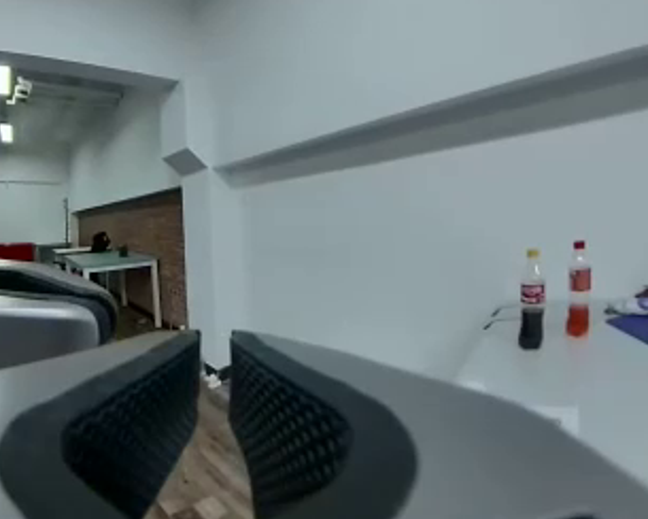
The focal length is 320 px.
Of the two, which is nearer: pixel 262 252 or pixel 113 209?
pixel 262 252

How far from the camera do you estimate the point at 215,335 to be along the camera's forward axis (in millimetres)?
2209

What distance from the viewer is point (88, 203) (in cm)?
425.8

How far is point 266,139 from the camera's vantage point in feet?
5.56

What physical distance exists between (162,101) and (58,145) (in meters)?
4.73

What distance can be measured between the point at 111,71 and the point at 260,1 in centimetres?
109.9

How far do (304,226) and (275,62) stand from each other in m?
0.94

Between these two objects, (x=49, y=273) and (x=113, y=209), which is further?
(x=113, y=209)

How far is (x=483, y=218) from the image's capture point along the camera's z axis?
130.0cm

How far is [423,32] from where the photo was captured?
111.7 centimetres

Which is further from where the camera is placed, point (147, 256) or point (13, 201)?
point (13, 201)

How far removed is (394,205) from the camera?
1513 mm

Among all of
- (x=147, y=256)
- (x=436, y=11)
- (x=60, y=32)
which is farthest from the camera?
(x=147, y=256)

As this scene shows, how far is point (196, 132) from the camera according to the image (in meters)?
1.92

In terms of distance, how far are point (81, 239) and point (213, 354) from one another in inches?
189.44

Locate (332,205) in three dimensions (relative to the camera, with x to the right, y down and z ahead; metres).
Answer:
(0.050, -0.277, 1.710)

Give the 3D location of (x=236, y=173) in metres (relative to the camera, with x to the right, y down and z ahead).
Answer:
(-0.579, -0.582, 2.103)

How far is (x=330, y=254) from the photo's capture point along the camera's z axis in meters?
1.76

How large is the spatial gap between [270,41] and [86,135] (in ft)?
15.20

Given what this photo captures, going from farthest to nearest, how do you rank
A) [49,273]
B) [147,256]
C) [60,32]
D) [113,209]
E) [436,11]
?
1. [113,209]
2. [147,256]
3. [60,32]
4. [436,11]
5. [49,273]

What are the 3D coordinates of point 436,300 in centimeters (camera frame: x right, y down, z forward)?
(48.1, 18.3, 147.2)

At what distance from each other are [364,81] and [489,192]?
0.68 metres

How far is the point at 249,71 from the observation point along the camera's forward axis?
5.508 feet
